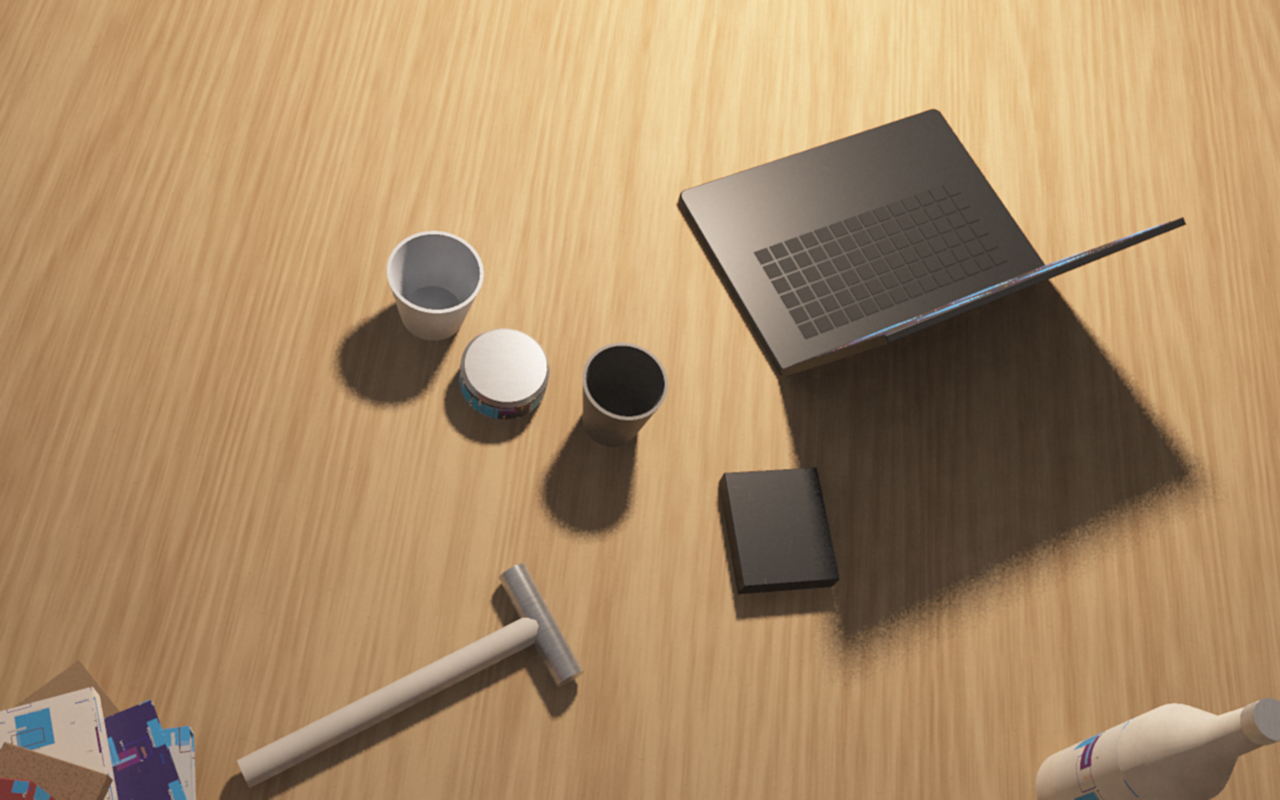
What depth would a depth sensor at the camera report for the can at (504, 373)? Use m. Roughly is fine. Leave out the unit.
1.2

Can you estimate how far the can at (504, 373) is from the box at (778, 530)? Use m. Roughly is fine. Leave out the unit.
0.3

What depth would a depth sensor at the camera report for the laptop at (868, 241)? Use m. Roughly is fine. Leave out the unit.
1.4

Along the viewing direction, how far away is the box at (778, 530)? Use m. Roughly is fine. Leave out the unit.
1.2

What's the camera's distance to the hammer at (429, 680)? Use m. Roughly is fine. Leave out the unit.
1.1

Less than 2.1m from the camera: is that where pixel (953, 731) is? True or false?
True.

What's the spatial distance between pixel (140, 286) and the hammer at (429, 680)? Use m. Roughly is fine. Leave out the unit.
0.5

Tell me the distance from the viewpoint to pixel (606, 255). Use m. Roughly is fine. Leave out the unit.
1.4

